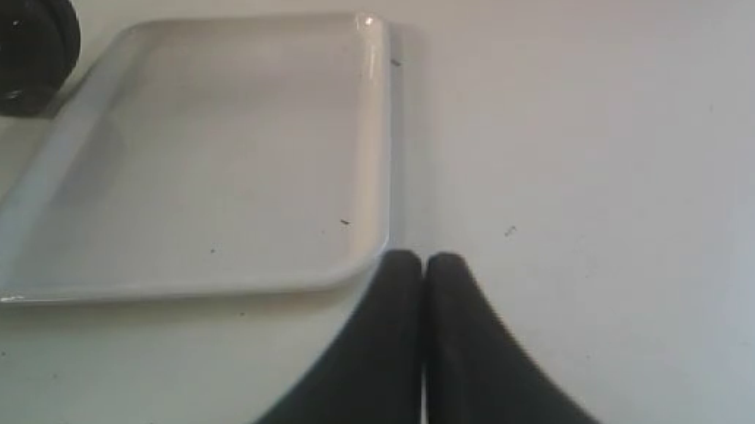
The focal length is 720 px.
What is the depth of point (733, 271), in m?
0.34
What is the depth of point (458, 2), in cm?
60.2
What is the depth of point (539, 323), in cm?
32.0
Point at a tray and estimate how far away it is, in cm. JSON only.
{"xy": [202, 167], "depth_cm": 42.4}
